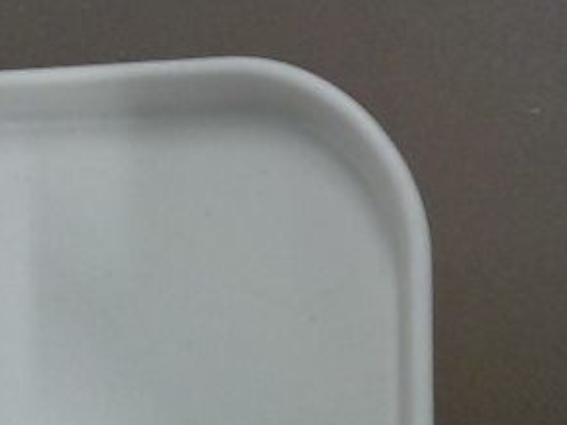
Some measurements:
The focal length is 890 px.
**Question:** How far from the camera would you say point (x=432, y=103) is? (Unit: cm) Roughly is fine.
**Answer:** about 23 centimeters

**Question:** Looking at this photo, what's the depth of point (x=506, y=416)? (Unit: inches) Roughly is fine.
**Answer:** about 9 inches

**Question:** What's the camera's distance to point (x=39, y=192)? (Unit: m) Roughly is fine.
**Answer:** about 0.23 meters

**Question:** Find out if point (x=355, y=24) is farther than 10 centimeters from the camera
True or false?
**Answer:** true

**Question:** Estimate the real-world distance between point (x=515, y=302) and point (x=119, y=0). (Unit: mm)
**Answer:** about 141 millimeters

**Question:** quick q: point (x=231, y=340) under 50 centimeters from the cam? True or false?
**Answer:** true

